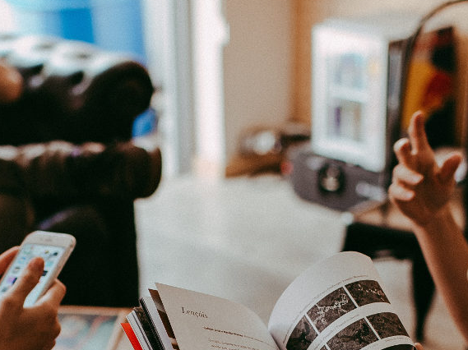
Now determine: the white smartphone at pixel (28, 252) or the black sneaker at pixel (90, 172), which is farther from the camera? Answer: black sneaker
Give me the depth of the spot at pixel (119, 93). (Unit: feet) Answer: 5.9
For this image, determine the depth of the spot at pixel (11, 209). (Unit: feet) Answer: 5.3
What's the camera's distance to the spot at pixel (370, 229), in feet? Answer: 5.9
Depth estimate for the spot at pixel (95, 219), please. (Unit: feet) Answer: 5.7
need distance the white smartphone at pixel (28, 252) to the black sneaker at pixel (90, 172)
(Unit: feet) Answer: 2.1
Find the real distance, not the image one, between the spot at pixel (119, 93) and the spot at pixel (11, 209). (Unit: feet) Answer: 1.1
